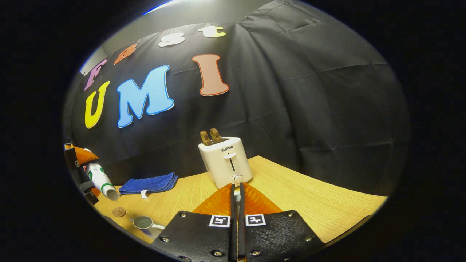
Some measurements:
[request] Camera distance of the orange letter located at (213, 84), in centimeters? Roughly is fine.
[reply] 54 centimetres
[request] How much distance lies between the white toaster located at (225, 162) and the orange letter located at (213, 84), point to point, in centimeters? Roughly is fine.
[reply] 45 centimetres
